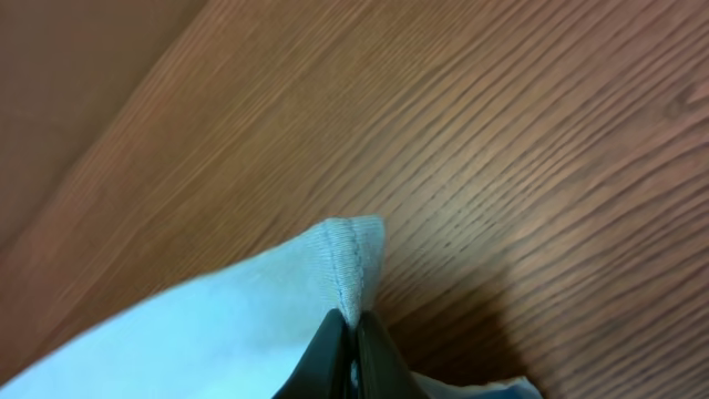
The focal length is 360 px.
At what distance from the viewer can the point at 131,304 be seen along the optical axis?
35.8 centimetres

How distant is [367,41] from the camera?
0.950 ft

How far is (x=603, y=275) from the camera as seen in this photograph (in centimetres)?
19.7

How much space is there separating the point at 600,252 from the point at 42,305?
565 mm

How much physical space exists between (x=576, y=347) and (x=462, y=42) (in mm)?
207

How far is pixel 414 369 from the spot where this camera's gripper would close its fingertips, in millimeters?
162

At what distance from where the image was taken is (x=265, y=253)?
0.30 meters

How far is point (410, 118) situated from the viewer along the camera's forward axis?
262 mm

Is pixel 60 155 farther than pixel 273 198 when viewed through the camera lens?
Yes

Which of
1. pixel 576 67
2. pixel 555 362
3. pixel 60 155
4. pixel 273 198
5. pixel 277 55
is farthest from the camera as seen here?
pixel 60 155

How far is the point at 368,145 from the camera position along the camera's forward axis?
0.27 metres

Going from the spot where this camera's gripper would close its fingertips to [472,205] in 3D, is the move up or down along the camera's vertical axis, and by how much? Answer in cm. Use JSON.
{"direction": "up", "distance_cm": 3.0}

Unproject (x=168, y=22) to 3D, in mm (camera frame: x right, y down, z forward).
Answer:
(-202, -194, 394)

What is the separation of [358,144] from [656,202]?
7.32 inches

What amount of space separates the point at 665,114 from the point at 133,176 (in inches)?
17.95

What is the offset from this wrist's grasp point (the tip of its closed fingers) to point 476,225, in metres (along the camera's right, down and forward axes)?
(0.081, -0.017, 0.136)

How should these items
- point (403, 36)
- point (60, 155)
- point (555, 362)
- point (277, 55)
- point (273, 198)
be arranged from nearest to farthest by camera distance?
point (555, 362) < point (403, 36) < point (273, 198) < point (277, 55) < point (60, 155)

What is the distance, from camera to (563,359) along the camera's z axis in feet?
0.65

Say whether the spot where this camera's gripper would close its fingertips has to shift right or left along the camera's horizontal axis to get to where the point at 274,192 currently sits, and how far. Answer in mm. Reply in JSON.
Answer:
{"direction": "left", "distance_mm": 65}

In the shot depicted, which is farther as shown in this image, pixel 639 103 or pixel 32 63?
pixel 32 63

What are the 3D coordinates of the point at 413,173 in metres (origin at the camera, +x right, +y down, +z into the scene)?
(0.044, -0.017, 0.254)

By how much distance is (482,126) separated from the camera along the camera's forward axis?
0.784 feet

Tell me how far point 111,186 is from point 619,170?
471 millimetres

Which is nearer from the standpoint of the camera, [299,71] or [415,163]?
[415,163]

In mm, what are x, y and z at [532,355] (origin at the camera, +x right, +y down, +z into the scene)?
(104, 90, 205)

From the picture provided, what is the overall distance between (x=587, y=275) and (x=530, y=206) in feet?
0.16

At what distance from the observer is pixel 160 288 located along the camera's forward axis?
1.132 feet
